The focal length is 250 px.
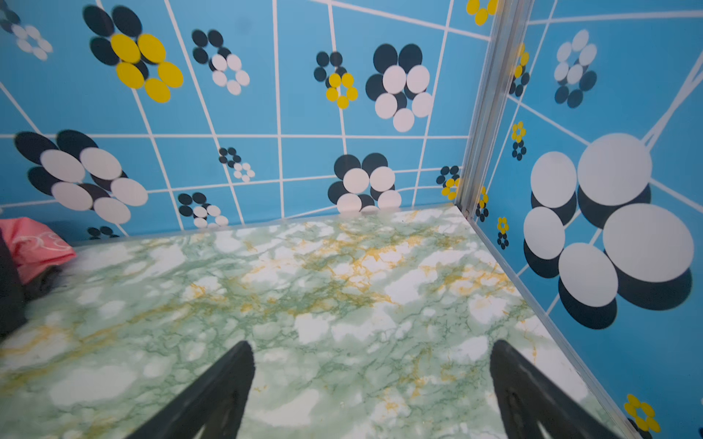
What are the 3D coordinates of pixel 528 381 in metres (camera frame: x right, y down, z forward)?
(0.049, 0.049, 0.076)

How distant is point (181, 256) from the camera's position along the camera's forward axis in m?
0.425

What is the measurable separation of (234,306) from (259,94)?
0.317 metres

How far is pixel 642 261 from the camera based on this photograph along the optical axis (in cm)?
27.1

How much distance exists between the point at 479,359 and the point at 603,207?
233 millimetres

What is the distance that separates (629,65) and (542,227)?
8.63 inches

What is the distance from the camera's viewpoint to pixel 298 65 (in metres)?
0.398

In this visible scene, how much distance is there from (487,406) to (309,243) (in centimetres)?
33.1

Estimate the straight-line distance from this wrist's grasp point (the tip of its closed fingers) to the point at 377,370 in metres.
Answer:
0.225

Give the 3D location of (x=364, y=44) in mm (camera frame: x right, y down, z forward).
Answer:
(-7, -256, 398)

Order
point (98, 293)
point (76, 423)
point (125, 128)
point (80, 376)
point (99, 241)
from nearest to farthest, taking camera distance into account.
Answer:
point (76, 423), point (80, 376), point (98, 293), point (125, 128), point (99, 241)

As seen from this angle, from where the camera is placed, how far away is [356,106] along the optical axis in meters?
0.448

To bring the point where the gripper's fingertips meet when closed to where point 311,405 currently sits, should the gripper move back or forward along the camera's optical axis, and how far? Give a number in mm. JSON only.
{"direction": "forward", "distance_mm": 163}

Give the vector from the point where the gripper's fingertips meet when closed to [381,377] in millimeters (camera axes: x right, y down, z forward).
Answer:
(15, 125, 185)

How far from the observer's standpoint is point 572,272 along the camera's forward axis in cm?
35.4

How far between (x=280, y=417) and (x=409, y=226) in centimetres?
34.0

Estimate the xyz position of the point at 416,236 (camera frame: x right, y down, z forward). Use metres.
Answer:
(0.090, 0.042, 0.466)

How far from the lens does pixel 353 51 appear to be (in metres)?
0.400

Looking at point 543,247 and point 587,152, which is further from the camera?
point 543,247

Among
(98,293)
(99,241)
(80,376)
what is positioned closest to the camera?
(80,376)

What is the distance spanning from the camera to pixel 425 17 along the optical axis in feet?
1.284

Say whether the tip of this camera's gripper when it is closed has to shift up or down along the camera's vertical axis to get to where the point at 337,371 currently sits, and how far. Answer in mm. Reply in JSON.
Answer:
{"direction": "down", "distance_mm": 121}

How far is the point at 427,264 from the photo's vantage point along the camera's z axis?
411 mm

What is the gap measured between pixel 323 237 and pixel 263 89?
25.9 centimetres

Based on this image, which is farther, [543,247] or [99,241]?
[99,241]

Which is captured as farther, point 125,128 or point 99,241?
point 99,241

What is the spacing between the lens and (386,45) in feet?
1.328
